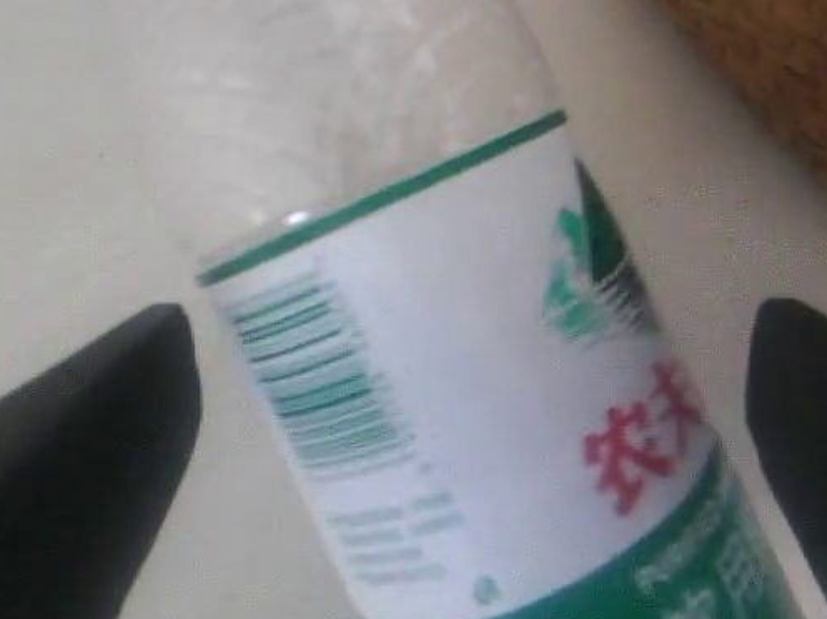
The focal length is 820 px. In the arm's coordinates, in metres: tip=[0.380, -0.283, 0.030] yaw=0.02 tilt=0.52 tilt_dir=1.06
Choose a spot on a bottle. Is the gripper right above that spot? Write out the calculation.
Bottle: pixel (451, 388)
Going straight down, the gripper lands at: (492, 418)
Gap right in the image ≈ -0.013 m
Gap up in the image ≈ 0.008 m
Image right, in the arm's axes = (cos(yaw), sin(yaw)) = (cos(0.02), sin(0.02)) = (1.000, 0.020)
Image up, in the arm's axes = (-sin(yaw), cos(yaw)) = (-0.020, 1.000)
Move = gap right × image right + gap up × image up = -0.013 × (1.000, 0.020) + 0.008 × (-0.020, 1.000) = (-0.013, 0.008) m
New position = tip + move = (0.380, -0.283) + (-0.013, 0.008) = (0.367, -0.275) m
Distance to move = √((-0.013)² + 0.008²) = 0.015 m
Lined up (within 0.02 m)? 0.015 < 0.02, so yes
